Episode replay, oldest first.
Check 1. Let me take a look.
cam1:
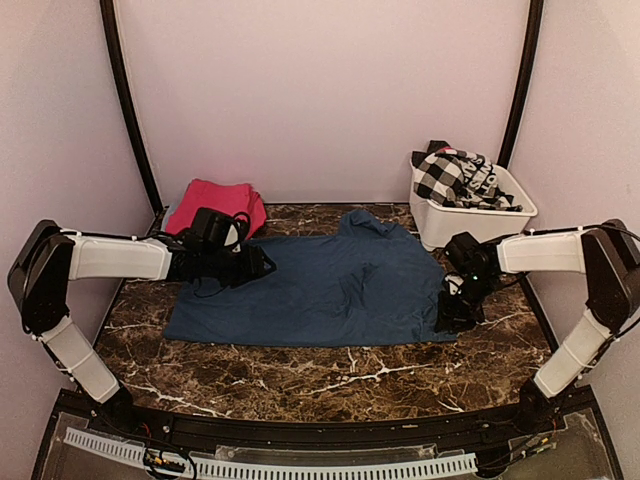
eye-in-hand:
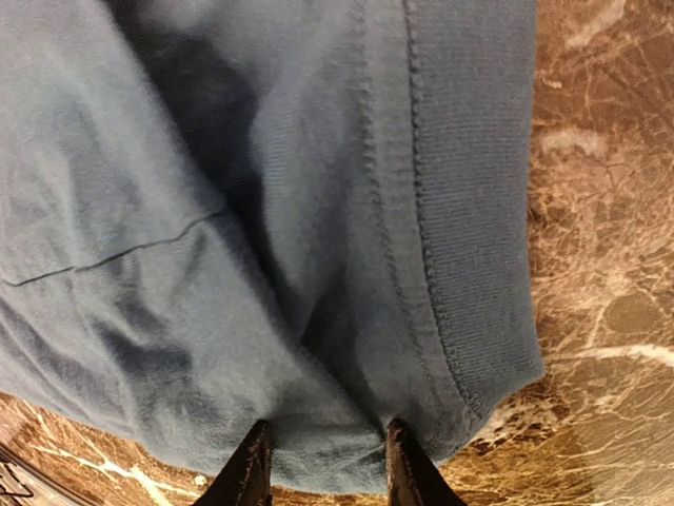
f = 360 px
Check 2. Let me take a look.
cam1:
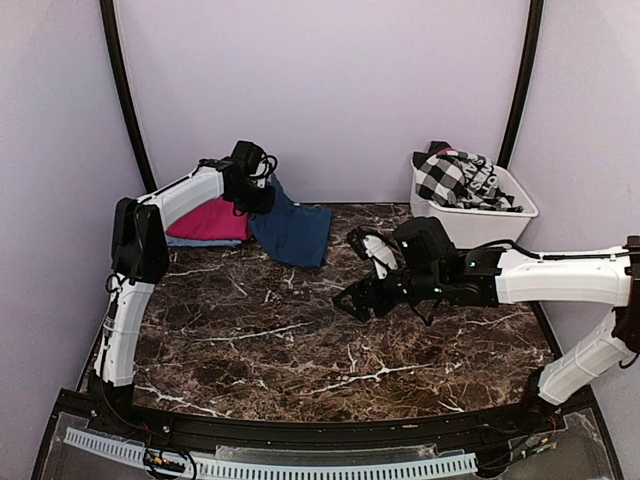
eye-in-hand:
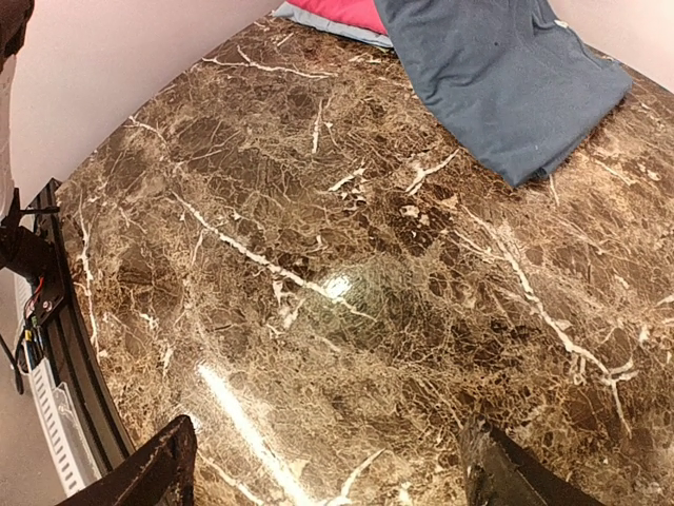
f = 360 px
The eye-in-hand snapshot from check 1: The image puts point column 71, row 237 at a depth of 2.9 inches.
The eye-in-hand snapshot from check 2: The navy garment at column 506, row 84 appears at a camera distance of 12.2 inches.
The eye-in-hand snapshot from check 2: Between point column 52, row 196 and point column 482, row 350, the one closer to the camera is point column 482, row 350.
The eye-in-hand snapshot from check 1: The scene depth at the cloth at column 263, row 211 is 2.6 inches.
